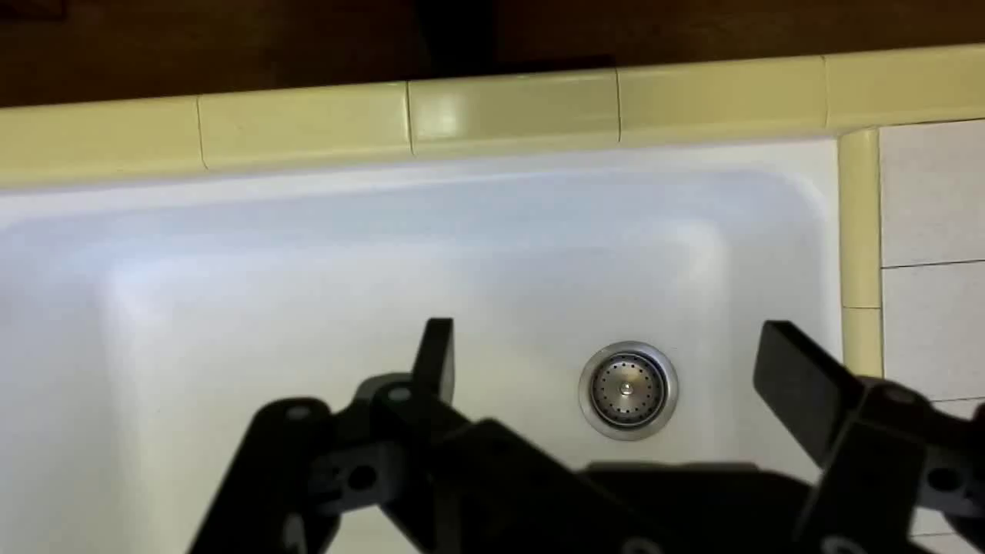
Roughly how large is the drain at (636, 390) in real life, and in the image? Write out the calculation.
Real span ≈ 11.0 cm
Endpoints: (579, 390), (677, 390)
Apparent span = 677 − 579 = 98 px
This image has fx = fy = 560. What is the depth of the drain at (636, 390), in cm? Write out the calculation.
Depth = focal length × real span / apparent span = 560 × 11.0 / 98 = 62.9 cm
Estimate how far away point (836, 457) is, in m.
0.091
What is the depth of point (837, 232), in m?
0.524
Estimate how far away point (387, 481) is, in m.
0.117
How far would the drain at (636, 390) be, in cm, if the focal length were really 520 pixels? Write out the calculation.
Depth = focal length × real span / apparent span = 520 × 11.0 / 98 = 58.4 cm
